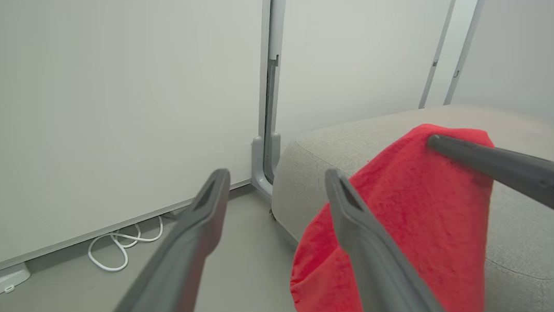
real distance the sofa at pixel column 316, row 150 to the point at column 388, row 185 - 377 mm
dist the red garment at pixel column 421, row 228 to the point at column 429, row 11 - 1365 mm
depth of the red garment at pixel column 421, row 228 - 174 mm
